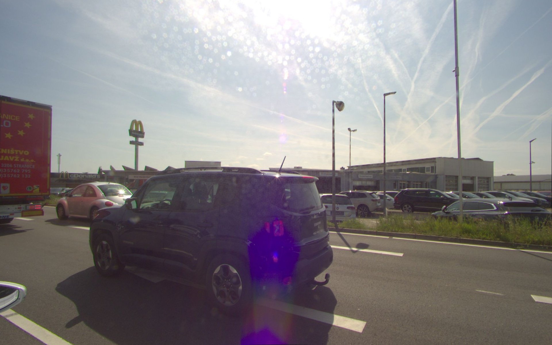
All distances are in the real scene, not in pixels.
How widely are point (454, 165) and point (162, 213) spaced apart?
54.5m

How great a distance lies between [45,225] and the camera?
9.55 meters

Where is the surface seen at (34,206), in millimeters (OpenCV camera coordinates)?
(-8010, 928, 9332)

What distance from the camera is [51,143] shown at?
9.50 m

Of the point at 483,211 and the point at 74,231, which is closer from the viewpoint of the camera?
the point at 74,231

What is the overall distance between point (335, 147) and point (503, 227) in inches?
193

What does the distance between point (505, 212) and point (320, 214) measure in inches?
309

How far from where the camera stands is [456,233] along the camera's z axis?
733 cm

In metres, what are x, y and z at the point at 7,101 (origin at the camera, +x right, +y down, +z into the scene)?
(-8.18, -2.23, 8.57)

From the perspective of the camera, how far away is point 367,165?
65027 mm

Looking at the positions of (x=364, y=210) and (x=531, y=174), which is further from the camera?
(x=531, y=174)

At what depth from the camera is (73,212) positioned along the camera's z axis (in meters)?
11.2

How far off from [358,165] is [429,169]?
16534 mm

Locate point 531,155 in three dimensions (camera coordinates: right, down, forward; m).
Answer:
(31.76, -2.72, 35.13)

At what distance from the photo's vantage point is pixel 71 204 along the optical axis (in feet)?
37.1

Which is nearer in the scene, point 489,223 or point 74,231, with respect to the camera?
point 489,223

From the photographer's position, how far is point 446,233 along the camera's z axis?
24.3 ft

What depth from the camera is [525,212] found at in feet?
23.6

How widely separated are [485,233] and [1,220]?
16010 mm

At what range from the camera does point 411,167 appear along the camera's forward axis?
2073 inches

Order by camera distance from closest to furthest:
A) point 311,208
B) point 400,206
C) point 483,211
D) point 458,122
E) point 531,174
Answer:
point 311,208 < point 458,122 < point 483,211 < point 400,206 < point 531,174

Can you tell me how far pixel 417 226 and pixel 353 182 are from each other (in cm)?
3341

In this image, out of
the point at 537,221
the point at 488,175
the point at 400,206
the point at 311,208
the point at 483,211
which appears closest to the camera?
the point at 311,208
